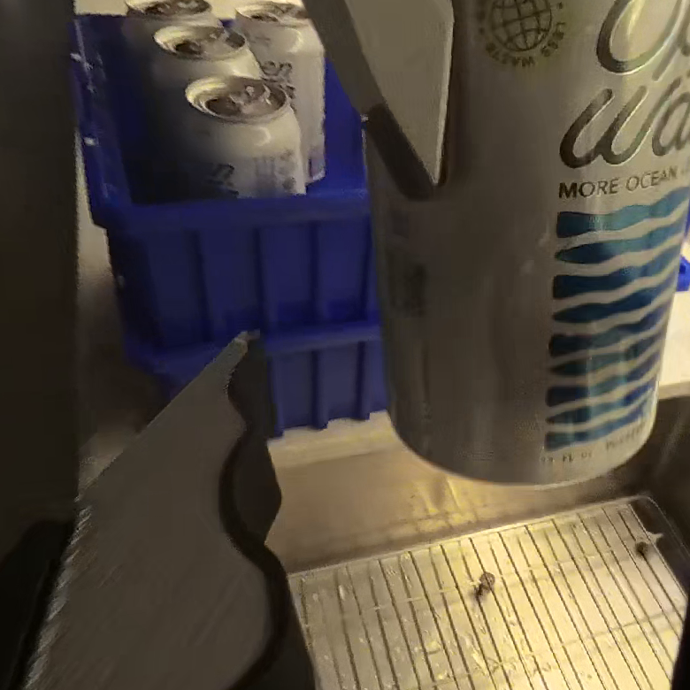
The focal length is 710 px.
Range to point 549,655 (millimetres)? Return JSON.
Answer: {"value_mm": 570}
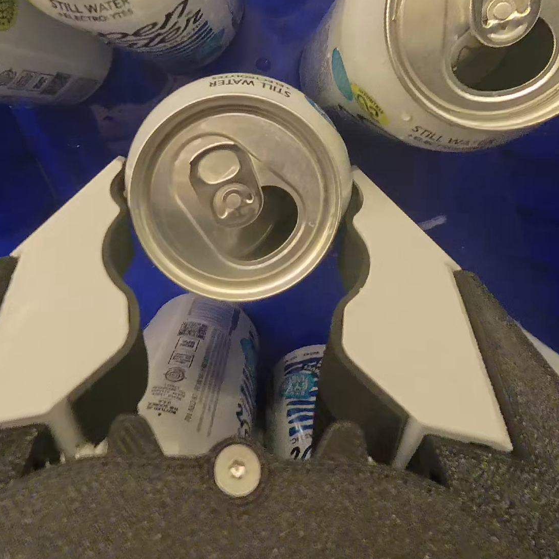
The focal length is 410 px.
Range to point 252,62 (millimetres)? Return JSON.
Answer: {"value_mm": 195}
